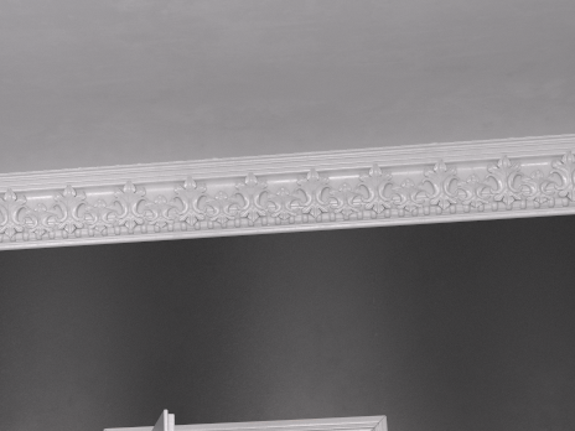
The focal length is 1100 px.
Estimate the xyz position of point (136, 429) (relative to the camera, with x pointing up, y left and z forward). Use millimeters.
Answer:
(-1053, 741, 5319)

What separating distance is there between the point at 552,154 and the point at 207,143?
1.75 meters

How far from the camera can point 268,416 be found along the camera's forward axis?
17.6 feet

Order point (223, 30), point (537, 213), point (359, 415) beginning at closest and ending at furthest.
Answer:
1. point (223, 30)
2. point (359, 415)
3. point (537, 213)

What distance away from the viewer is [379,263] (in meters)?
5.65

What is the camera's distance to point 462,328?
5.51m

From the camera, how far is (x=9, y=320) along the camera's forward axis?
5.58m

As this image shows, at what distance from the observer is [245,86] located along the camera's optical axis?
5.09 meters

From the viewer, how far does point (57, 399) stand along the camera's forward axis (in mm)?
5410

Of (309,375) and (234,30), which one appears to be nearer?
(234,30)

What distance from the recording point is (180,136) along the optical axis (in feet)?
18.1

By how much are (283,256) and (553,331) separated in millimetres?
1383

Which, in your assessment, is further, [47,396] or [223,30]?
[47,396]

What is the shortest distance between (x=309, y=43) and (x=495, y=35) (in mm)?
783

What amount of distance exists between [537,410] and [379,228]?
120 cm

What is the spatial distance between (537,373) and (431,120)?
1.33 metres

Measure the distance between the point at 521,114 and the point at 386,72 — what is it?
2.77ft

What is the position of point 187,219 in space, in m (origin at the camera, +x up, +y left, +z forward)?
(-0.02, 0.52, 5.70)

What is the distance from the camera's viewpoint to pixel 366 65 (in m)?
4.99

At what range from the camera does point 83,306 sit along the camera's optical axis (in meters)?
5.60

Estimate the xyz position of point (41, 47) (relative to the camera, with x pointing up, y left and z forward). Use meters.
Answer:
(0.71, 1.04, 4.67)

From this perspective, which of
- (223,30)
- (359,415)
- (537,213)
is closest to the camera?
(223,30)

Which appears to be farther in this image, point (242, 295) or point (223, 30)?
point (242, 295)
